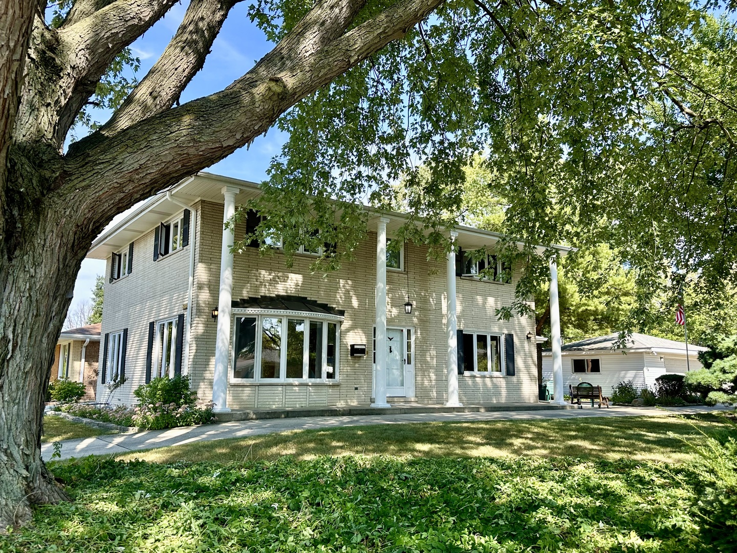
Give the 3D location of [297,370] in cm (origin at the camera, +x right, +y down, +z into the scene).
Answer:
(-190, 252, 1473)

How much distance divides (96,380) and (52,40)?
1945 cm

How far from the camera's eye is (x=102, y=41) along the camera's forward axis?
4.61 metres

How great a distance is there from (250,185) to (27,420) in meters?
10.1

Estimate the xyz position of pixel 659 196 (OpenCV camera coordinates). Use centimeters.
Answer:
(484, -133, 920)

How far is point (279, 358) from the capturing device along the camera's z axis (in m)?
14.4

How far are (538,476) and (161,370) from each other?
12.2 metres

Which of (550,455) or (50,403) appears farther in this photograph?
(50,403)

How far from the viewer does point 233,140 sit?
4160 millimetres

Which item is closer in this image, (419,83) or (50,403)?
(419,83)

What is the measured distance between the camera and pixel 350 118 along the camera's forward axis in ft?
31.1

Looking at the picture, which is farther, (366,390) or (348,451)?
(366,390)

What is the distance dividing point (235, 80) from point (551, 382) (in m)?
25.6

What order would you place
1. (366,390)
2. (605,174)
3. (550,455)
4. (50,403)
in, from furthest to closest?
(50,403) → (366,390) → (605,174) → (550,455)

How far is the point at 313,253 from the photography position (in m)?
15.8

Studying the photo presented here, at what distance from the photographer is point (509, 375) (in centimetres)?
1909

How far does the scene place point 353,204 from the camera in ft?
33.8

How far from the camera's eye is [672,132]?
371 inches

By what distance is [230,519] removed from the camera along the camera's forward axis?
377cm

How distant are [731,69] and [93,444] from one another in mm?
11740

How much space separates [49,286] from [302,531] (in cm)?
240

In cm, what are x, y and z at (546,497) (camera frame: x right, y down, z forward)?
(141, 175, 438)

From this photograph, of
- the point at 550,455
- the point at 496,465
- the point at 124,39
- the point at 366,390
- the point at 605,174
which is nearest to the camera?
the point at 124,39
